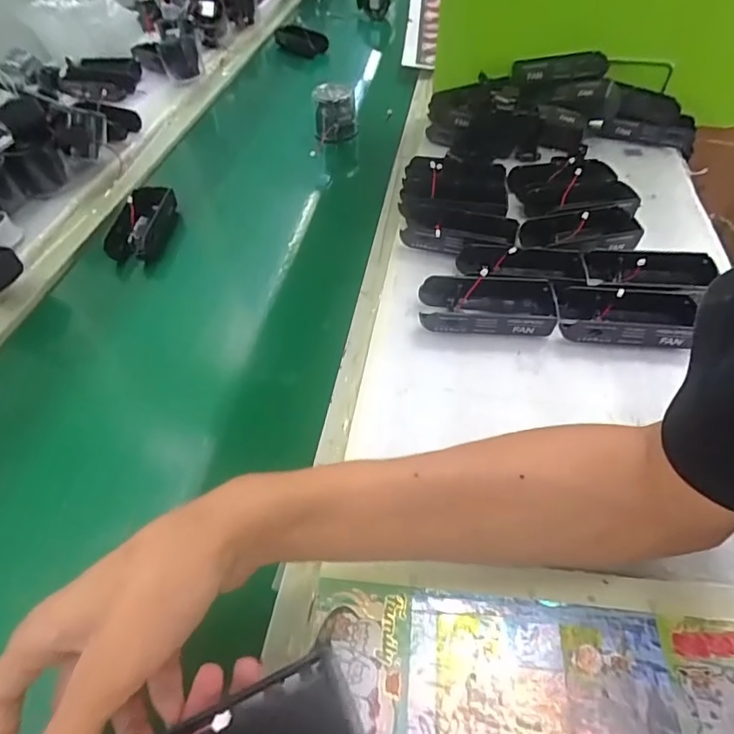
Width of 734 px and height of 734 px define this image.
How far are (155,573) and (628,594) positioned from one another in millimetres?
250

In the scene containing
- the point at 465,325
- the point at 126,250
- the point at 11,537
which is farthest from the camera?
the point at 11,537

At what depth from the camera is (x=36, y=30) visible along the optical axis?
82.6 centimetres

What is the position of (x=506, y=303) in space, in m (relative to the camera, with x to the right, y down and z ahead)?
(0.121, -0.055, 0.425)

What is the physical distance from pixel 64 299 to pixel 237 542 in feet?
3.69

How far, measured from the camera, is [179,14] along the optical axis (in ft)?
2.76

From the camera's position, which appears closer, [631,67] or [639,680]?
[639,680]

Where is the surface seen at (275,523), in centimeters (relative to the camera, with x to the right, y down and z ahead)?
(-4.1, 7.0, 22.0)

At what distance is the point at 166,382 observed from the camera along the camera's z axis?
4.364 ft

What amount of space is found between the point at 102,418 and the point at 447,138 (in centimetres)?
109.9

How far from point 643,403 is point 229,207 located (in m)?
1.11

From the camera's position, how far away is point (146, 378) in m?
1.30

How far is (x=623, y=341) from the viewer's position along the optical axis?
392 millimetres

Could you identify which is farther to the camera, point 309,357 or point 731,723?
point 309,357

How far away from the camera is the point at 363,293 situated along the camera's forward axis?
17.86 inches

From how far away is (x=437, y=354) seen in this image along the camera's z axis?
1.312 feet

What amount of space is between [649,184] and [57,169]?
2.183 feet

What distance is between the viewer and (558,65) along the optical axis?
567 millimetres

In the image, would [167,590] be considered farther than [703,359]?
No

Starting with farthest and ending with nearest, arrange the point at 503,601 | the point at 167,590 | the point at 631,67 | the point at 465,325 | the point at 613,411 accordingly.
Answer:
the point at 631,67
the point at 465,325
the point at 613,411
the point at 503,601
the point at 167,590

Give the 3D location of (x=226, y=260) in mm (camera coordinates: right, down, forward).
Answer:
(-384, -291, 1336)

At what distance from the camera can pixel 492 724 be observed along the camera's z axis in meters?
0.24
